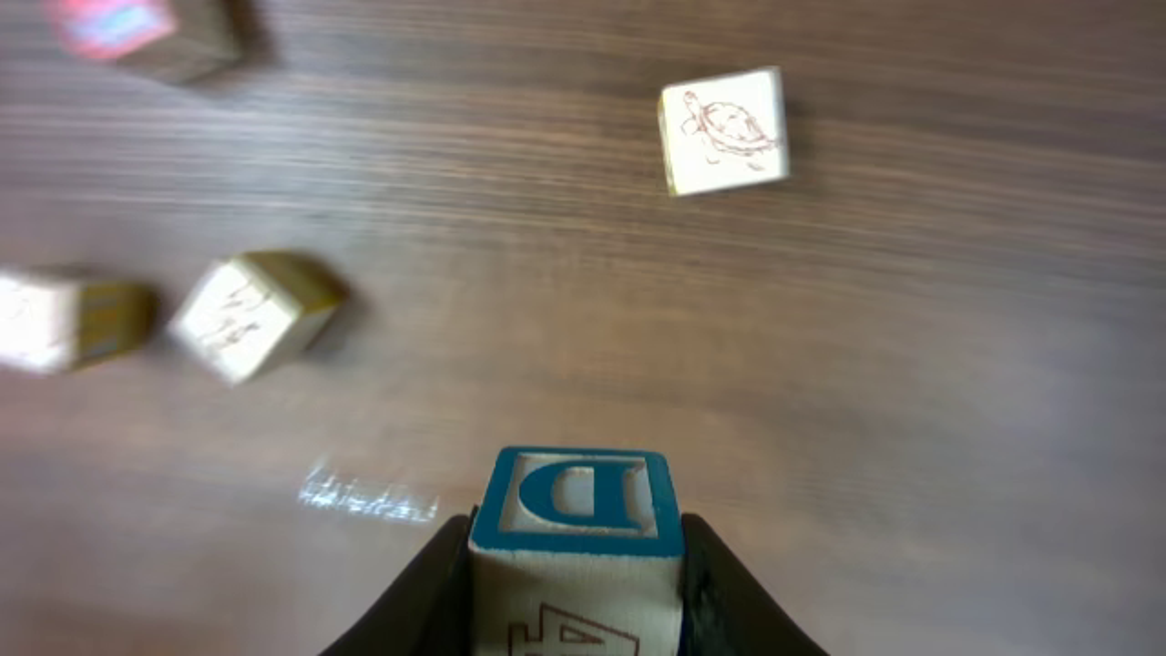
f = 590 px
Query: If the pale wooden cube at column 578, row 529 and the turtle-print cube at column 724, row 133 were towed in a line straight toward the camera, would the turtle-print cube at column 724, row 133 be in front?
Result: No
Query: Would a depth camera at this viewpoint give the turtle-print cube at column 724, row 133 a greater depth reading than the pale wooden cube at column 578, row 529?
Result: Yes
